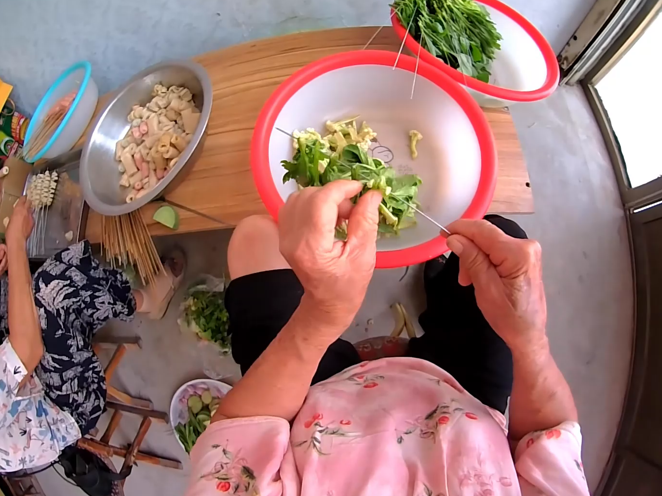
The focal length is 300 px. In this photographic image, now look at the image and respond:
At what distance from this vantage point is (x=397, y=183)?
30.3 centimetres

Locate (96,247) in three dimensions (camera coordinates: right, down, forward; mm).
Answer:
(-585, -9, 570)

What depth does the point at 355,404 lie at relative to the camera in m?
0.30

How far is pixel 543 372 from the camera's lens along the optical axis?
20.4 centimetres

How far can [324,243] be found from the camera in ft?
0.69

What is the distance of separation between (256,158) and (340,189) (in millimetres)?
257

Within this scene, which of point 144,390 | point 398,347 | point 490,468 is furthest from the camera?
point 144,390

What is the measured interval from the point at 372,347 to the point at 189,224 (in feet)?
1.39

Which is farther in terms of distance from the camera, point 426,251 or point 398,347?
point 398,347

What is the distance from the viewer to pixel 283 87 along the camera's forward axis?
43.1 centimetres

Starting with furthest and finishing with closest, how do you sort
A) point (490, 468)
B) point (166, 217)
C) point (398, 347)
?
point (166, 217), point (398, 347), point (490, 468)

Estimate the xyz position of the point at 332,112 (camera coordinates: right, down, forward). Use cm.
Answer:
(0.4, -25.3, 51.4)

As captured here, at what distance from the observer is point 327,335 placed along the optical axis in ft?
0.85

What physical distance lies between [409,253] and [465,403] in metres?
0.20

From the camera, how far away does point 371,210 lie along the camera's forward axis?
0.751 feet

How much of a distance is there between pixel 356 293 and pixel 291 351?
92mm

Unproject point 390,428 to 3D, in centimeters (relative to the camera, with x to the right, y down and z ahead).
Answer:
(6.1, 17.9, 25.1)

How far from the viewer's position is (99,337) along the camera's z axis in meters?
0.85

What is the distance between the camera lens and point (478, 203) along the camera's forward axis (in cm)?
38.3

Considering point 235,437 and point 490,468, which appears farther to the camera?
point 235,437

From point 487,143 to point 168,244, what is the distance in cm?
87.6

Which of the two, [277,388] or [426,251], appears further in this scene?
[426,251]

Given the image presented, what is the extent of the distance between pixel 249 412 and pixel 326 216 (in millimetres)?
214
